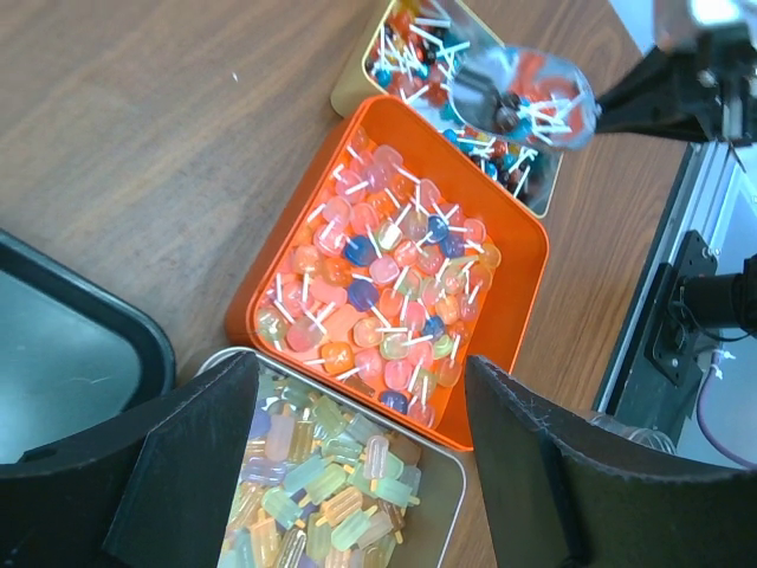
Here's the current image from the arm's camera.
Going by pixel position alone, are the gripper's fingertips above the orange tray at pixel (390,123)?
No
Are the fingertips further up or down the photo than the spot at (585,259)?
Down
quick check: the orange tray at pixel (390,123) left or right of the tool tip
Right
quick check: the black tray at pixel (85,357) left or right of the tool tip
Left
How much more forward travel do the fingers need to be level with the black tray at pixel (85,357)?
Around 5.6 cm
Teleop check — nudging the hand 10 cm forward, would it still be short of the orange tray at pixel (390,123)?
Yes
